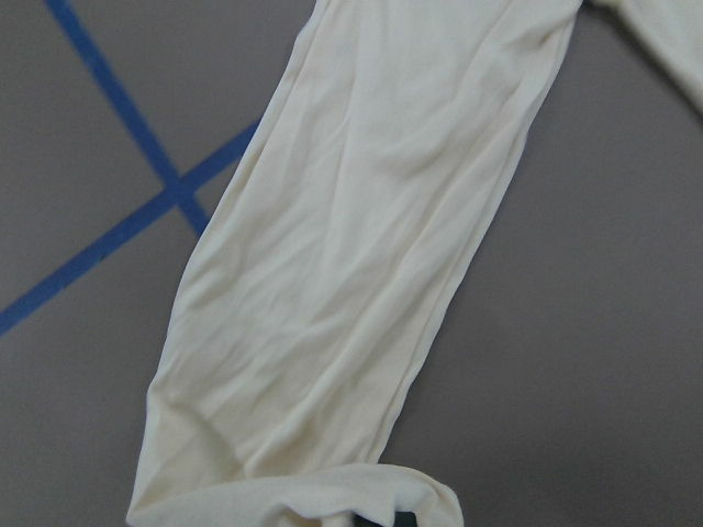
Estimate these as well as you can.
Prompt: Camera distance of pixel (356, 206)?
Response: It's about 23.8 cm away.

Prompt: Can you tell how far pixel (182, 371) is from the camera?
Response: I'd estimate 23.3 cm.

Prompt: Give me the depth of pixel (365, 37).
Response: Approximately 25.0 cm.

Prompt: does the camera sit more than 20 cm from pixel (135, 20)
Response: Yes.

